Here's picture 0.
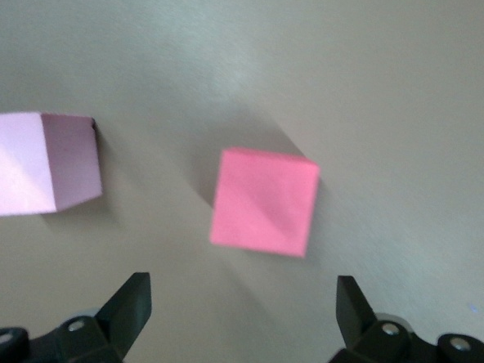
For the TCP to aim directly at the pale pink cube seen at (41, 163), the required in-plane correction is 13 cm left and 6 cm up.
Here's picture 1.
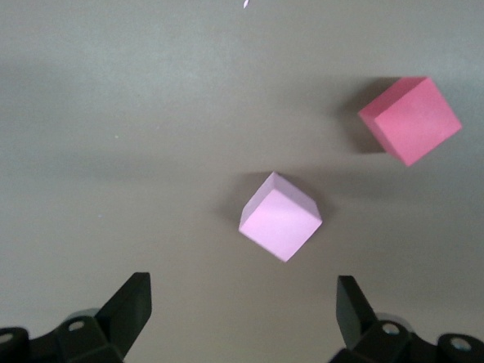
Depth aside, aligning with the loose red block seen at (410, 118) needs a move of 15 cm right and 10 cm up.
